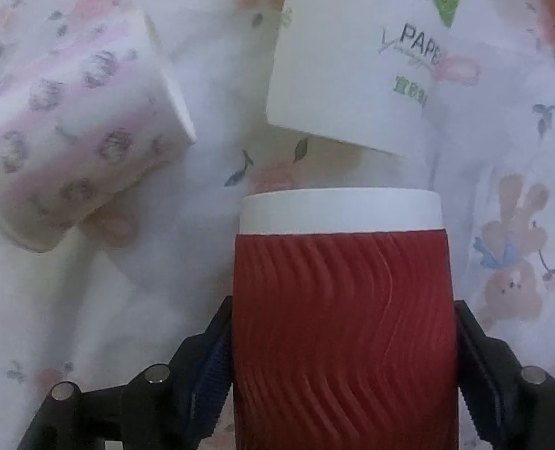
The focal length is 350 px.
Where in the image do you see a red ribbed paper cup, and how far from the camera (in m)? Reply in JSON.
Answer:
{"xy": [345, 374], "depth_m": 0.073}

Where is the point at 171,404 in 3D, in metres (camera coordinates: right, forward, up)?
(-0.027, 0.075, -0.043)

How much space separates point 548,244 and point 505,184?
4.5 cm

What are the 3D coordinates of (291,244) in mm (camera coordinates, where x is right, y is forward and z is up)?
(3, 83, -5)

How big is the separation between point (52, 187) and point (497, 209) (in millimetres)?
181

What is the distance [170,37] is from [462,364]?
0.165 m

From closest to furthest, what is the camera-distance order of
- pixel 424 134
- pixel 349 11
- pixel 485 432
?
pixel 485 432 → pixel 349 11 → pixel 424 134

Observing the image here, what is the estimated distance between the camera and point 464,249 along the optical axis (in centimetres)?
14.5

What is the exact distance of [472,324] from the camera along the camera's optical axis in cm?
8.9

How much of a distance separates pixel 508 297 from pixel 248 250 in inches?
5.31

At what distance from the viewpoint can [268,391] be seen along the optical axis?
0.081 meters

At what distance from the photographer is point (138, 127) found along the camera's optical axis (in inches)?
3.69

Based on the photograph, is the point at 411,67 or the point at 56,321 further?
the point at 56,321

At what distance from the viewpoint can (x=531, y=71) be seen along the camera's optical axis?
0.136m

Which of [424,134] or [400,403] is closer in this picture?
[400,403]

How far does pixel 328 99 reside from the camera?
0.093 metres

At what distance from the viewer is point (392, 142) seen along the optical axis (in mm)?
99

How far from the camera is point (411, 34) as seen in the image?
0.085 metres
